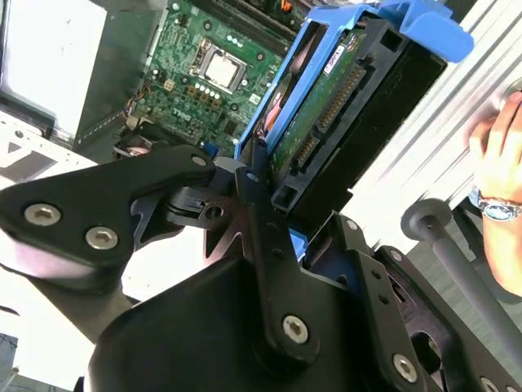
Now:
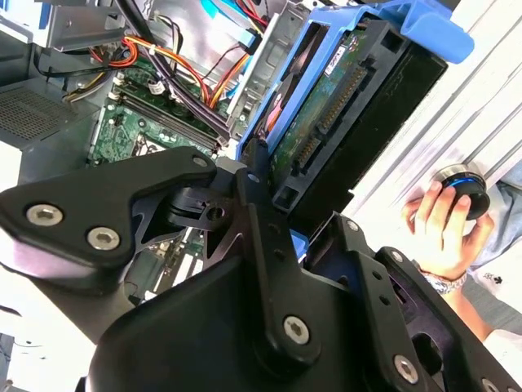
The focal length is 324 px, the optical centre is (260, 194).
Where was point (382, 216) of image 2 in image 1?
[450, 137]
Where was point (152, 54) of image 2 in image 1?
out of view
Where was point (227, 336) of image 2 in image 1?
on the gripper
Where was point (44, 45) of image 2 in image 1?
out of view
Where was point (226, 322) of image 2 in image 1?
on the gripper
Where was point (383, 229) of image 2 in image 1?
[449, 152]
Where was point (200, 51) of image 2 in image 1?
out of view
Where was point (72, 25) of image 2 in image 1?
out of view
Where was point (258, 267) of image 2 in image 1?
on the gripper
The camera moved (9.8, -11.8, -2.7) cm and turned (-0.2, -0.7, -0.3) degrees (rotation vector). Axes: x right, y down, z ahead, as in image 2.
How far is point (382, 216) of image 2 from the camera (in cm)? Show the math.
In image 1: (450, 137)
Lens distortion: small
Corrected for the turn = (450, 137) rotated by (0.2, 0.7, 0.3) degrees = (456, 136)
Shift in y = 136 − 216 = -80 px
Pixels from centre = 136 − 194 = -58 px
Depth = (focal length × move down − pixels from centre × move ahead) / shift = (324 × (-11.8) − (-58) × (-2.7)) / (-80) = (-3823.2 − 156.6) / (-80) = -3979.8 / (-80) = 49.7 cm
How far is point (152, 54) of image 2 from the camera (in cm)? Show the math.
In image 1: out of view, so can't triangulate
Depth by eye ≈ 30.3 cm
